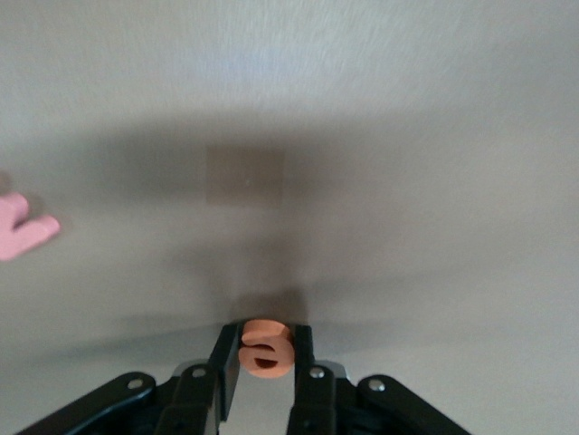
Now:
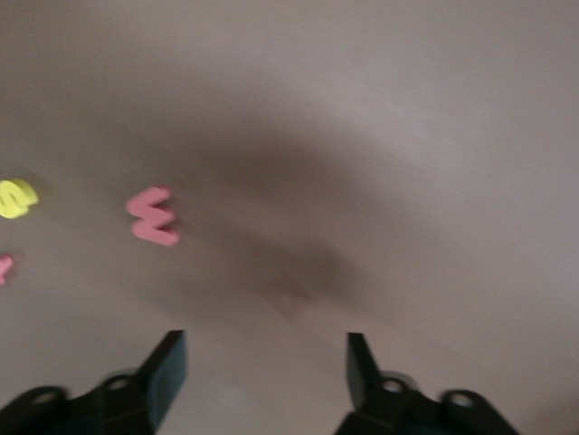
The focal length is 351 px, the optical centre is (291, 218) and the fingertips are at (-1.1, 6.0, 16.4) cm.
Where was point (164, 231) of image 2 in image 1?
[31, 223]
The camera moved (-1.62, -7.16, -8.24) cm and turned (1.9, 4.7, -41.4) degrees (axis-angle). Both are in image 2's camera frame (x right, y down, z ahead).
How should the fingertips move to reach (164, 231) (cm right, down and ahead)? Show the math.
Match in image 1: (31, 223)
Lens distortion: small
Without the rotation = (31, 223) rotated by (-1.9, -4.7, 41.4) degrees = (51, 41)
Parallax in y = 41 - 231 = -190 px
Pixels from centre = 41 - 218 = -177 px
Depth = (focal length * move down - pixels from centre * move ahead) / parallax = (351 * (-7.16) - (-177) * (-8.24)) / (-190) = (-2513.16 - 1458.48) / (-190) = -3971.64 / (-190) = 20.9 cm
Right of the camera = (x - centre x) * depth / focal length = (164 - 291) * 20.9 / 351 = -7.6 cm
Down from the camera = (y - centre y) * depth / focal length = (231 - 218) * 20.9 / 351 = 0.8 cm
Offset = (right, down, depth) - fingertips = (-7.6, 0.8, 20.9) - (-1.1, 6.0, 16.4) = (-6.5, -5.2, 4.5) cm
If I closed now, would that point be between the fingertips? no
